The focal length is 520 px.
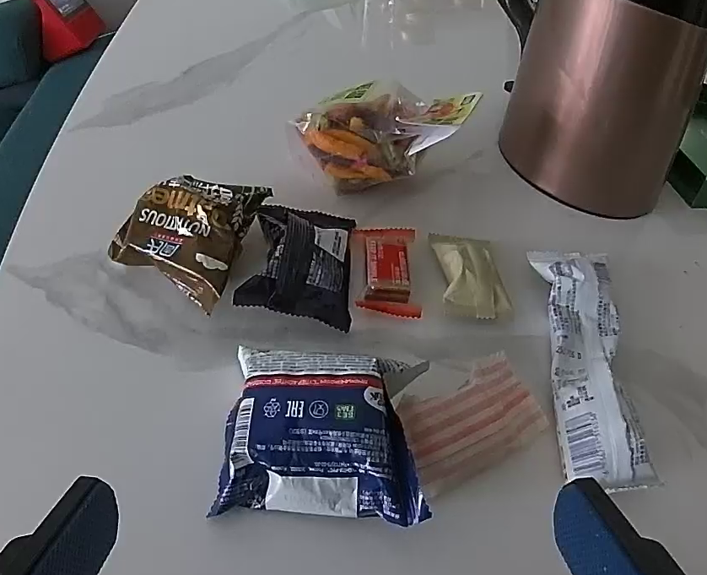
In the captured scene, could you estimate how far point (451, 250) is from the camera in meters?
0.29

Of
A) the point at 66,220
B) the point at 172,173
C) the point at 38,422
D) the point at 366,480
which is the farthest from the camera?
the point at 172,173

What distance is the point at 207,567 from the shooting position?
0.18 metres

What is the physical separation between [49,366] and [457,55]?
1.676 ft

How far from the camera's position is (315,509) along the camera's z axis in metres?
0.19

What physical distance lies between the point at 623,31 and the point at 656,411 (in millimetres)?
228

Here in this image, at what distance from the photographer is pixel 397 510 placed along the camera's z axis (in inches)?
7.26

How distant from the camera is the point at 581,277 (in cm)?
27.0

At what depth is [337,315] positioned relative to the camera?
10.39 inches

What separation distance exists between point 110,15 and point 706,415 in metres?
1.24

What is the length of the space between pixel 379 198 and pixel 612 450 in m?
0.22

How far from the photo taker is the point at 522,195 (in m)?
0.36

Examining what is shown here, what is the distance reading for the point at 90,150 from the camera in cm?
37.6

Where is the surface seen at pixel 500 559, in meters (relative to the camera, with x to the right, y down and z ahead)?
(0.064, 0.113, 0.190)

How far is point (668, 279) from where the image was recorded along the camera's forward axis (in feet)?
1.04

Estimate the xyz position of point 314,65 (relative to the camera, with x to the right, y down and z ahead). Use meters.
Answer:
(-0.037, -0.225, 0.489)

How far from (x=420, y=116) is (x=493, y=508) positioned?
0.23 metres

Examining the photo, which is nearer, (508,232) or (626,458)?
(626,458)

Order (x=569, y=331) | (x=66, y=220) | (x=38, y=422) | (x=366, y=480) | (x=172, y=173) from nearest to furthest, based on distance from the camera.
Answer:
(x=366, y=480)
(x=38, y=422)
(x=569, y=331)
(x=66, y=220)
(x=172, y=173)

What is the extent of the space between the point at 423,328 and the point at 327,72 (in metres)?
0.32

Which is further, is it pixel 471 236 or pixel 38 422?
pixel 471 236

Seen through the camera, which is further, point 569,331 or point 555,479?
point 569,331

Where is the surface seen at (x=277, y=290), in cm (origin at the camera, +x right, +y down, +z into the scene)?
(-3.8, 0.1, 25.8)
